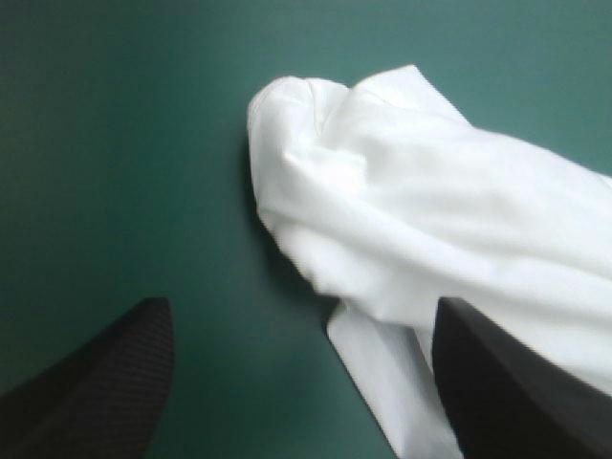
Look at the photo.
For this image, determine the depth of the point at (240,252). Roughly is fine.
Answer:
22 cm from the camera.
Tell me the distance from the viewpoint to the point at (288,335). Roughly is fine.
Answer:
That's 21 cm.
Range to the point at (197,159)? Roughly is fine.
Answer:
Close to 23 cm.
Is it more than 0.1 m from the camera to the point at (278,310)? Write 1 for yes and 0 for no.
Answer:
1
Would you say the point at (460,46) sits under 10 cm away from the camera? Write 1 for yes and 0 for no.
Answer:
0
